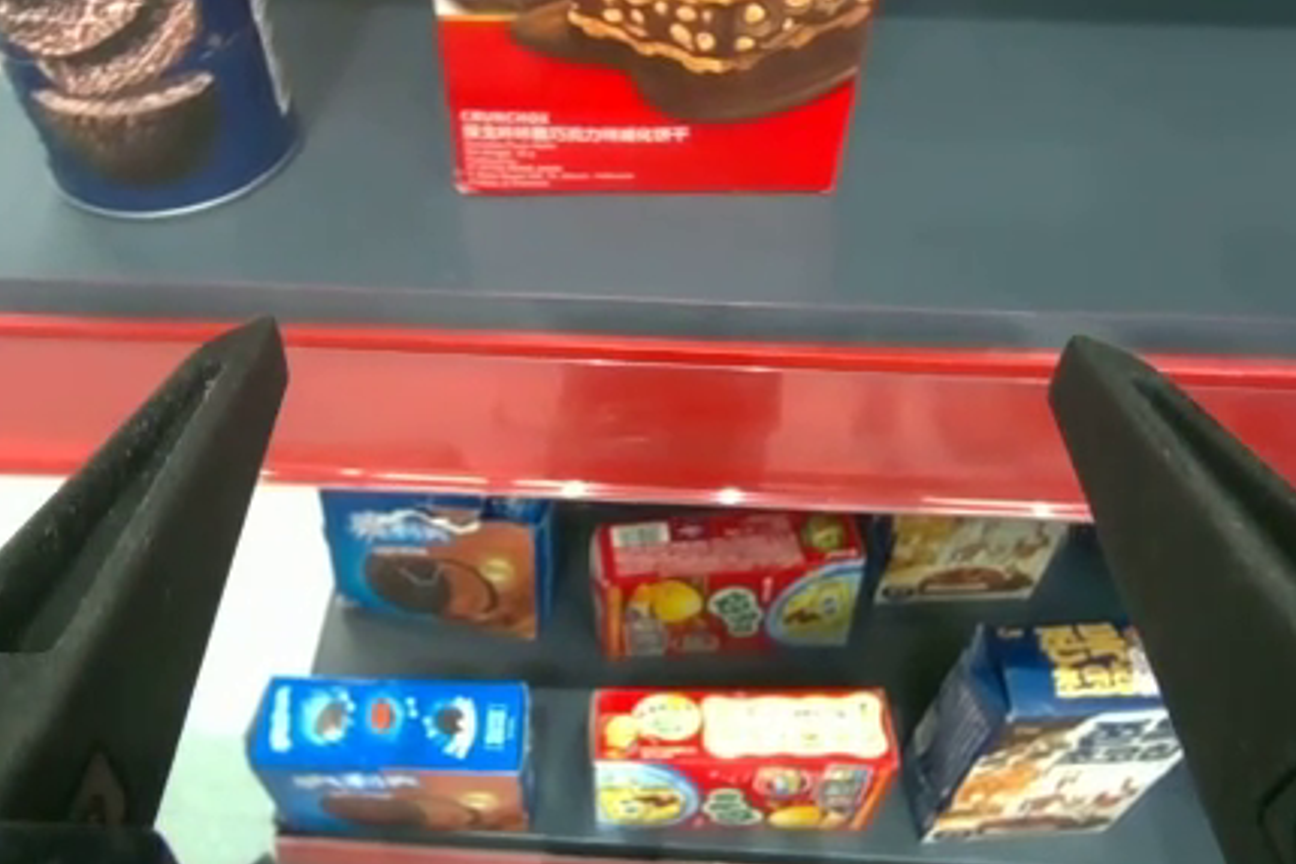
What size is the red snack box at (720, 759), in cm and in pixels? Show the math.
Real span: about 14.5 cm
Endpoints: (596, 759), (895, 759)
Span in the image = 895 - 596 = 299 px
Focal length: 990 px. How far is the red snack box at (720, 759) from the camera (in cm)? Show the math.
Depth = focal length * real span / span in the image = 990 * 14.5 / 299 = 48.0 cm
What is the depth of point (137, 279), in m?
0.233
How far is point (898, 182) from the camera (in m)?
0.252
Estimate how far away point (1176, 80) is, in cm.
28.2
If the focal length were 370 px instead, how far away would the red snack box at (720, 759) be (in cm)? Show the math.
Depth = focal length * real span / span in the image = 370 * 14.5 / 299 = 17.9 cm
